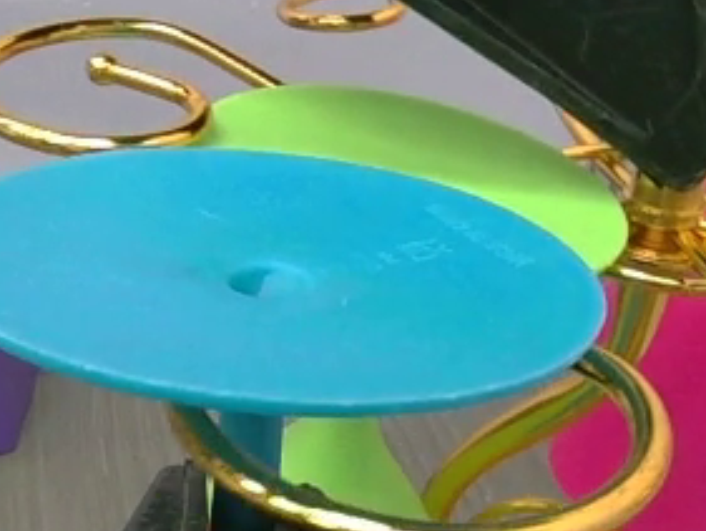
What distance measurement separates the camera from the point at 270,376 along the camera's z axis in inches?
3.90

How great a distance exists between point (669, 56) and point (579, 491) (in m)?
0.19

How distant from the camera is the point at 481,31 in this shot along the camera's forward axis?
7.21 inches

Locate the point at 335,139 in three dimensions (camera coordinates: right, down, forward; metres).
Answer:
(-0.004, -0.023, 0.206)

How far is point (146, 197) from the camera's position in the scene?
0.13 meters

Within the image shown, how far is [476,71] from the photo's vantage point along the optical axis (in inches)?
34.37

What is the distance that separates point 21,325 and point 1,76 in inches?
28.34

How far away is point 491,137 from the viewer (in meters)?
0.22

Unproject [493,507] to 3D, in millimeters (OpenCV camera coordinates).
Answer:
(72, 126, 563)

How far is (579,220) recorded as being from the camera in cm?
19.0

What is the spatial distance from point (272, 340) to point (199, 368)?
1.0 centimetres

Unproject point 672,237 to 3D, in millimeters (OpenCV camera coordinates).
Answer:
(56, -4, 199)

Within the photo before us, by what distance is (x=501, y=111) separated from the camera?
0.90 metres

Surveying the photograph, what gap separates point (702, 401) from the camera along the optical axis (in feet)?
1.03

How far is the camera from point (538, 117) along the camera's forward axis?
0.91 meters
